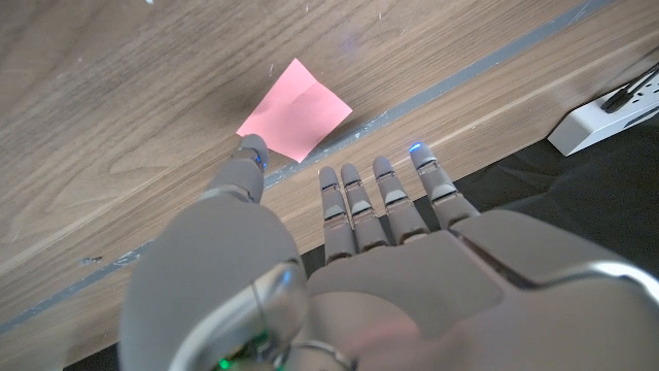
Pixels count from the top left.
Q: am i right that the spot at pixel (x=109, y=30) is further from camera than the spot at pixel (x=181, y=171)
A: no
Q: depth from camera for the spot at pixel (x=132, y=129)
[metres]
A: 0.164 meters
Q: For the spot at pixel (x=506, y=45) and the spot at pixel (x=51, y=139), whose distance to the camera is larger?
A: the spot at pixel (x=506, y=45)
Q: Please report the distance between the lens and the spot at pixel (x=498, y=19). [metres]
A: 0.197 meters
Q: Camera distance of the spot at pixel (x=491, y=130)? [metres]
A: 0.347 meters
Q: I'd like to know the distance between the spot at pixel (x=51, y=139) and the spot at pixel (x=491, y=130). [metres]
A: 0.478 meters
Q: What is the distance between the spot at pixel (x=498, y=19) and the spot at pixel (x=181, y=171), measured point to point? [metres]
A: 0.305 meters
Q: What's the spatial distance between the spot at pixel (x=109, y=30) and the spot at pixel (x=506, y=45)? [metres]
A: 0.312 meters
